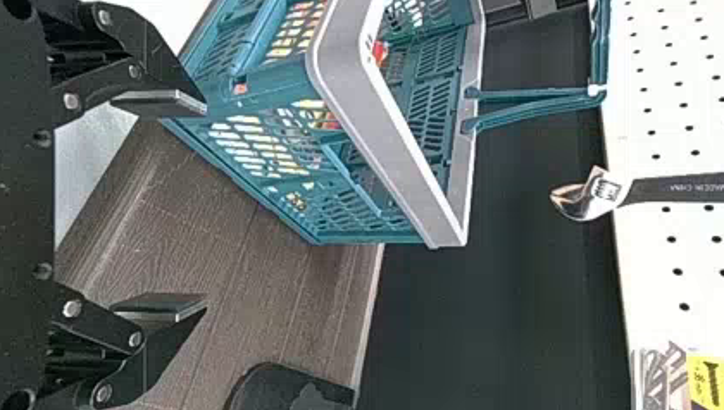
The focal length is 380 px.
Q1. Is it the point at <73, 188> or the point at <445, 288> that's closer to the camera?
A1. The point at <73, 188>

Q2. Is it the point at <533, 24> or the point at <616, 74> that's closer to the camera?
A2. The point at <616, 74>

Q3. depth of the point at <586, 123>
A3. 0.417 m

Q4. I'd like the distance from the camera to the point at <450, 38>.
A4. 0.426 m

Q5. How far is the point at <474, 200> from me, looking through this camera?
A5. 0.442 m

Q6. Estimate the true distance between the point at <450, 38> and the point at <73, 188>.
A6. 0.387 m

